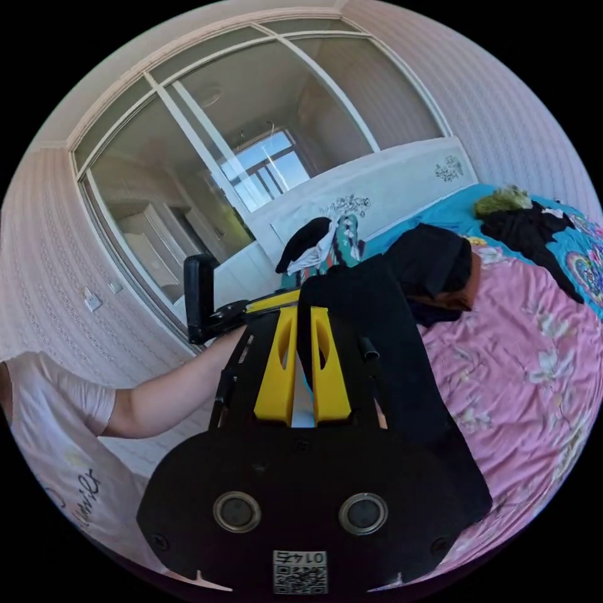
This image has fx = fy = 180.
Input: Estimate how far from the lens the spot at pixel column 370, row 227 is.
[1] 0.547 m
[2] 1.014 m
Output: 2
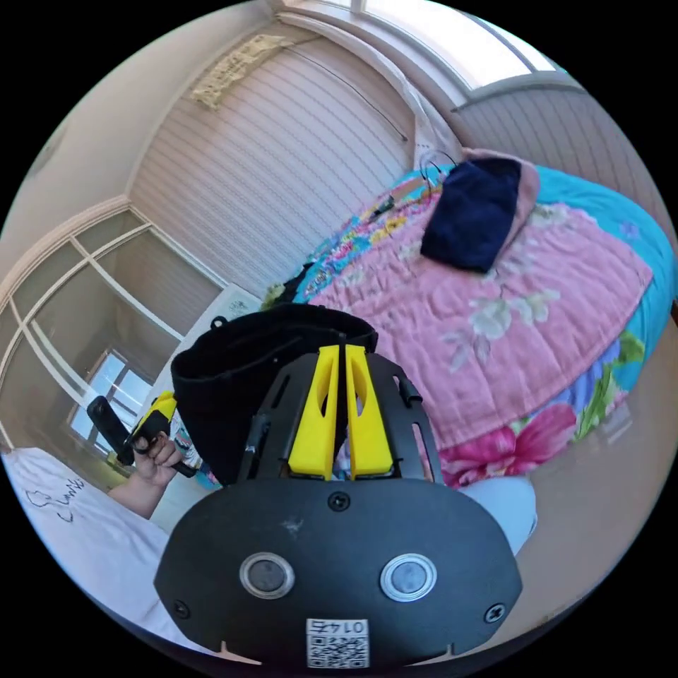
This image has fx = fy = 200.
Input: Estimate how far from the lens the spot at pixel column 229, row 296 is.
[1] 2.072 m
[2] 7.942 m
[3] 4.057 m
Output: 1
